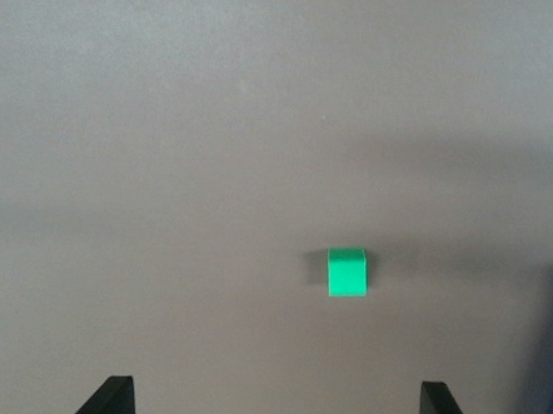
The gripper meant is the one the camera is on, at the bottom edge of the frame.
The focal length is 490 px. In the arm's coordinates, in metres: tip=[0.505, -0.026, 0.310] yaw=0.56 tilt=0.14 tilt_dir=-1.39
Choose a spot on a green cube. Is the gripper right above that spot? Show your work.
Green cube: pixel (347, 260)
Spot straight below the gripper: (313, 222)
Offset right in the picture ≈ 0.031 m
Offset up in the picture ≈ -0.031 m
Picture right, in the arm's axes = (cos(yaw), sin(yaw)) = (cos(0.56), sin(0.56)) = (0.847, 0.531)
Picture up, in the arm's axes = (-sin(yaw), cos(yaw)) = (-0.531, 0.847)
Move = offset right × picture right + offset up × picture up = 0.031 × (0.847, 0.531) + (-0.031) × (-0.531, 0.847) = (0.043, -0.010) m
Target = tip + move = (0.505, -0.026) + (0.043, -0.010) = (0.548, -0.036) m
Distance to move = √(0.043² + (-0.010)²) = 0.044 m
Lined up (within 0.02 m)? 0.044 ≥ 0.02, so no
